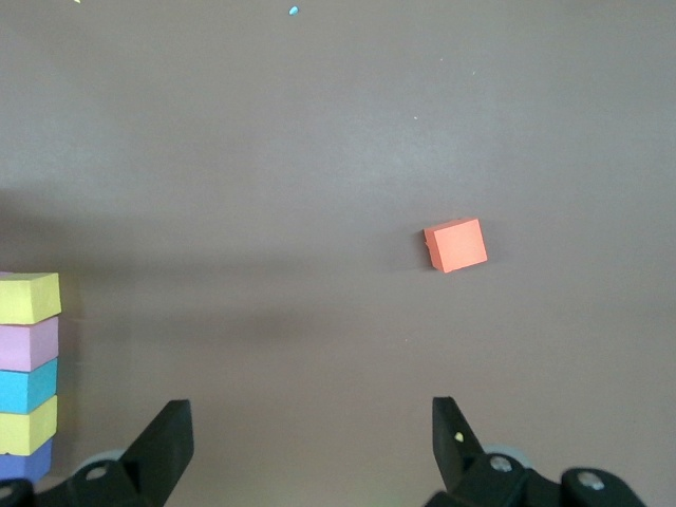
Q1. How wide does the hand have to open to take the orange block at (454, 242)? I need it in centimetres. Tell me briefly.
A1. The real width of the orange block at (454, 242) is roughly 7.3cm.

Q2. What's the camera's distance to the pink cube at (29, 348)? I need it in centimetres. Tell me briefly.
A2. The depth of the pink cube at (29, 348) is 55.2cm.

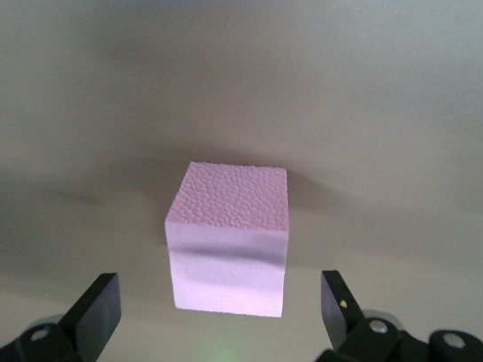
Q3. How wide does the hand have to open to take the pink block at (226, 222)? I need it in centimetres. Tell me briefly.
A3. The real width of the pink block at (226, 222) is roughly 5.6cm.

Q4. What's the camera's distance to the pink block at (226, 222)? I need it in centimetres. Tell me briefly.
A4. The depth of the pink block at (226, 222) is 15.8cm.

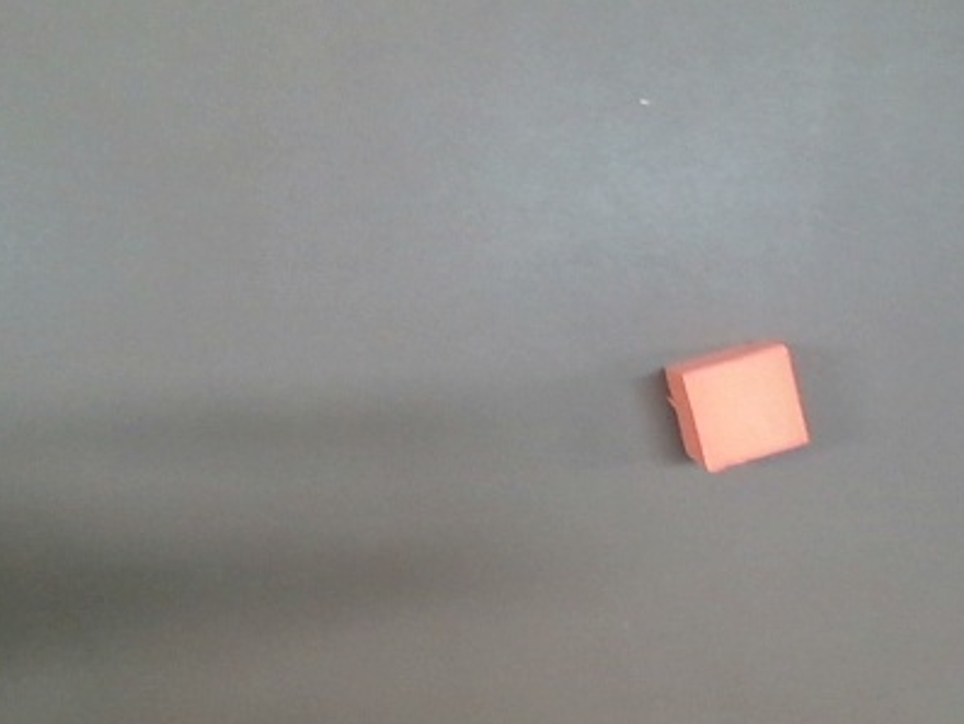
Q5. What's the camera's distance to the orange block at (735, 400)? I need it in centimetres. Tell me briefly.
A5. The depth of the orange block at (735, 400) is 53.1cm.

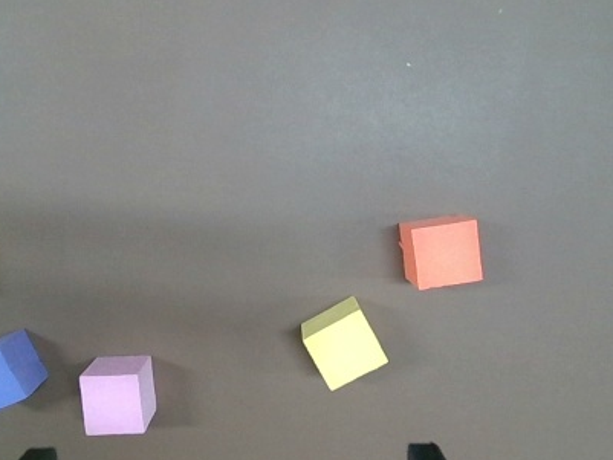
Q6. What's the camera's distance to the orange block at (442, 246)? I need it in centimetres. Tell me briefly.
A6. The depth of the orange block at (442, 246) is 55.1cm.

